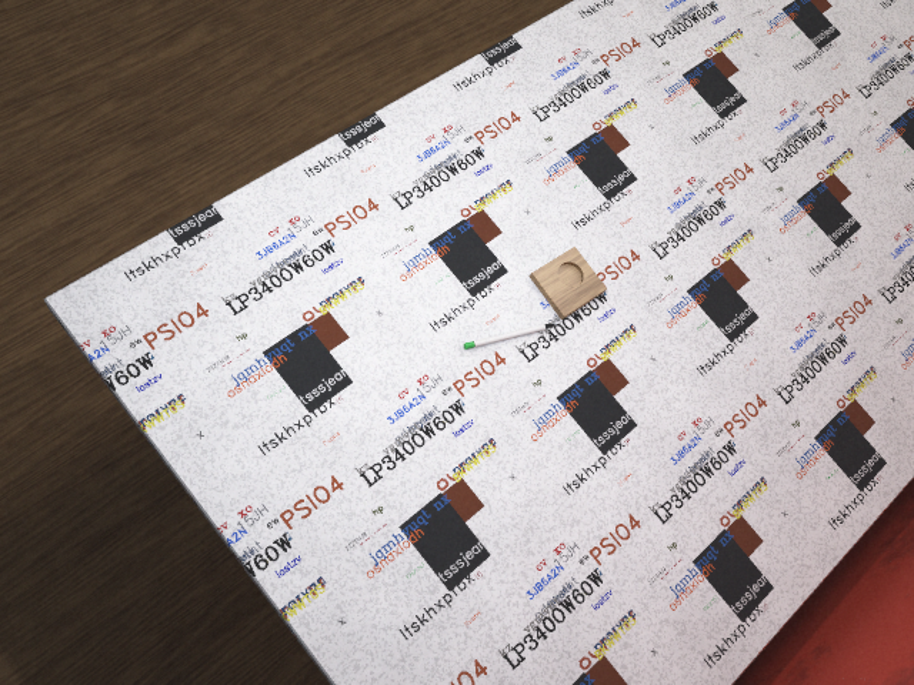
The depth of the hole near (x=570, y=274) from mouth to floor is 0.006 metres.
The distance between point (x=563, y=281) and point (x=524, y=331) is 0.089 metres.
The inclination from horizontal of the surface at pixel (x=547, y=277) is 1 deg.
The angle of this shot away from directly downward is 25 deg.
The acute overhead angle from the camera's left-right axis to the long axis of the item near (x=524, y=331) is 19 deg.
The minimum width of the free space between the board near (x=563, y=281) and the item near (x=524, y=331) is 0.009 metres.
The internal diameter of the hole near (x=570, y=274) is 0.033 metres.
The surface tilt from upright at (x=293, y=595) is 90 deg.
